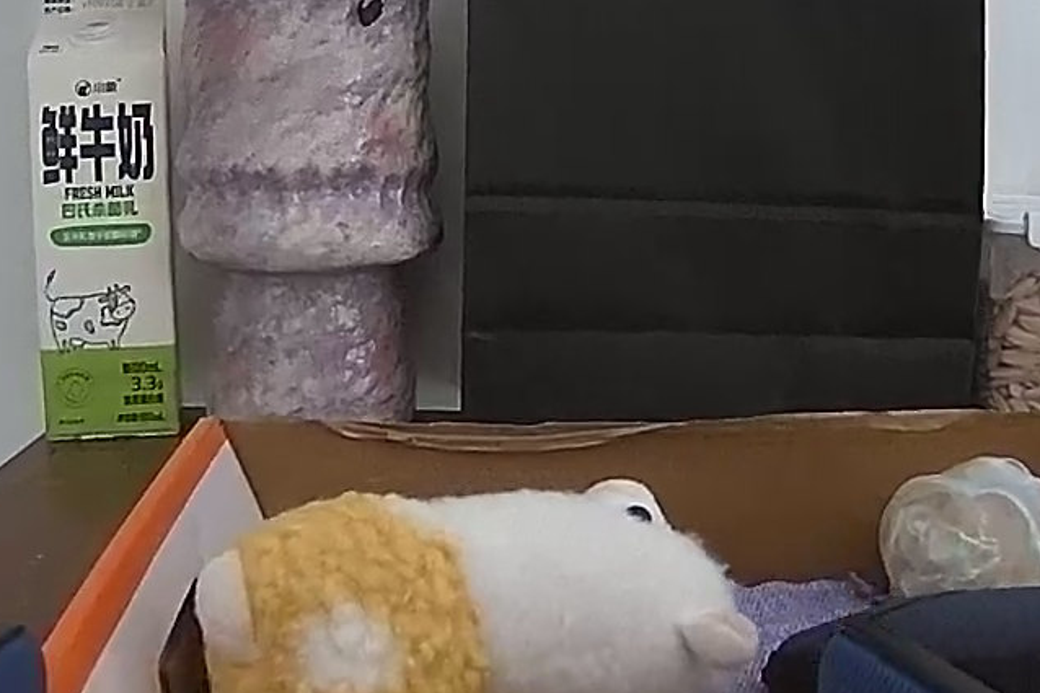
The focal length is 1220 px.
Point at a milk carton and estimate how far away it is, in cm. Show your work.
Position in the image: (105, 222)
Opposite edges: (33, 216), (170, 211)
Apparent size = √((170 - 33)² + (216 - 211)²) = 137 px
True size ≈ 7.2 cm
Distance = focal length · true size / apparent size = 1220 · 7.2 / 137 = 64.1 cm
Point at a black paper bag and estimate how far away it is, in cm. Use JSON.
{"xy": [724, 108], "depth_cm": 56.0}
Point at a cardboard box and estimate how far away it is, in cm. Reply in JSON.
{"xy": [121, 630], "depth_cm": 25.5}
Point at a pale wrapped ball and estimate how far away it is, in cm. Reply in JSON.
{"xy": [969, 532], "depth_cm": 34.1}
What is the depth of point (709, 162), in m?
0.564
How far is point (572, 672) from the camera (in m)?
0.248
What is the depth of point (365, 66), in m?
0.564
